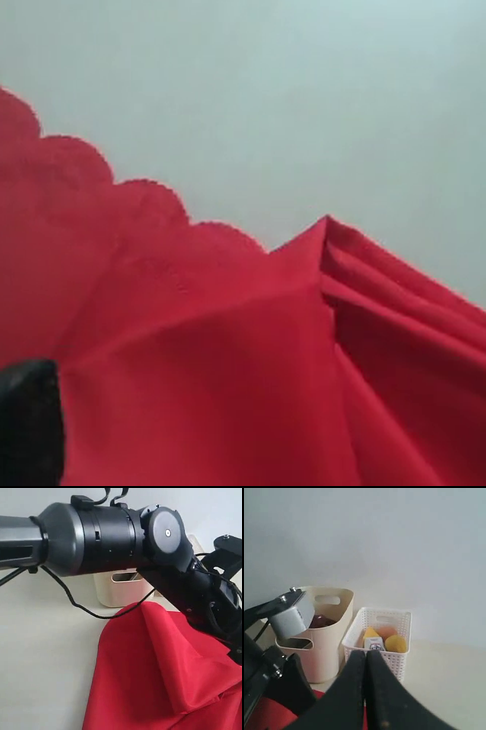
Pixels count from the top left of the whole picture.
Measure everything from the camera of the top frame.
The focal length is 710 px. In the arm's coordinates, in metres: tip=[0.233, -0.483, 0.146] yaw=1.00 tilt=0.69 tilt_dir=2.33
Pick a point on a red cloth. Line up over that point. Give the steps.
Red cloth: at (313, 431)
Going straight down, the gripper lands at: (270, 431)
Error right in the picture ≈ 0.013 m
Error up in the picture ≈ 0.000 m
Picture right, in the arm's axes = (cos(yaw), sin(yaw)) = (cos(1.00), sin(1.00)) = (0.540, 0.841)
Picture up, in the arm's axes = (-sin(yaw), cos(yaw)) = (-0.841, 0.540)
Move = error right × picture right + error up × picture up = 0.013 × (0.540, 0.841) + 0.000 × (-0.841, 0.540) = (0.007, 0.011) m
Target = tip + move = (0.233, -0.483) + (0.007, 0.011) = (0.240, -0.472) m
Distance to move = √(0.007² + 0.011²) = 0.013 m
Lined up to begin with (within 0.02 m)? 0.013 < 0.02, so yes
